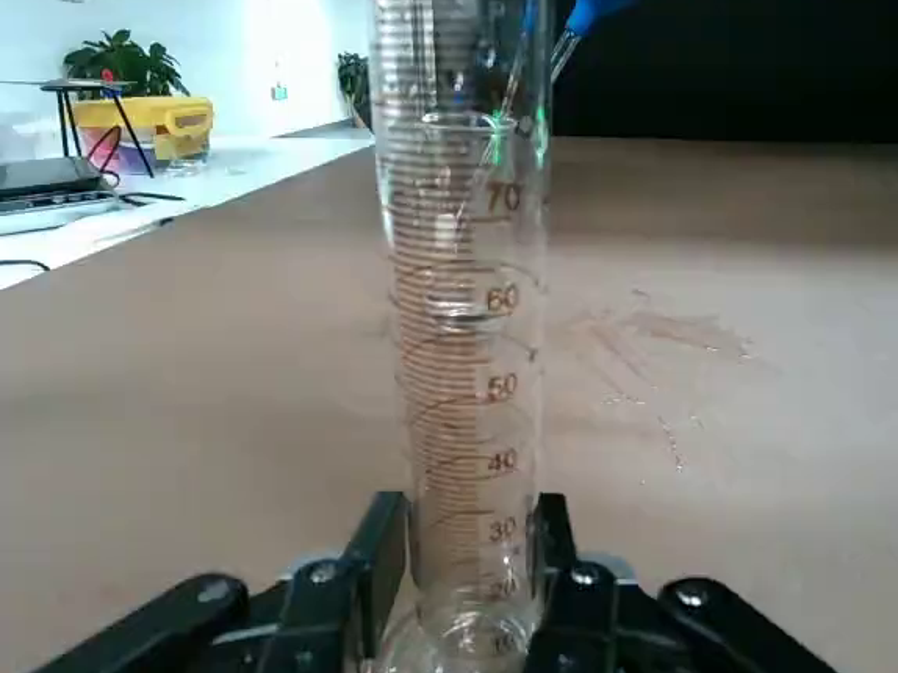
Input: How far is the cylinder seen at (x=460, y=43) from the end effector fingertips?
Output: around 0.114 metres
